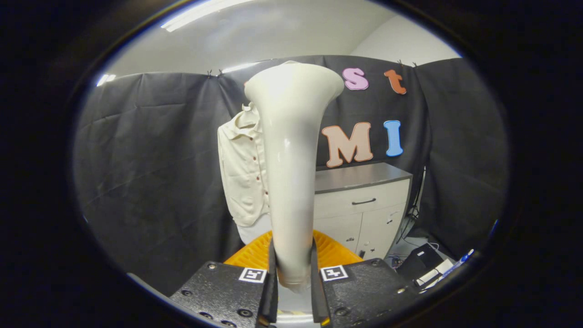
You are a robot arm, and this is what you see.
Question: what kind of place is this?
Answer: it's an indoor space closed off with black curtains.

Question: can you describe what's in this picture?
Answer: a fisheye view from a gripper holding a tall white flared object, with a cream shirt, a cabinet and colourful letters against black curtains behind it.

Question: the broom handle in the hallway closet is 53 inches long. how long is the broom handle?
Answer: 53 inches

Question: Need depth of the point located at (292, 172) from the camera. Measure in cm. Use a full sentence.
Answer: The point located at (292, 172) sits 8.9 centimeters from the camera.

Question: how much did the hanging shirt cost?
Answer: can't tell from the photo

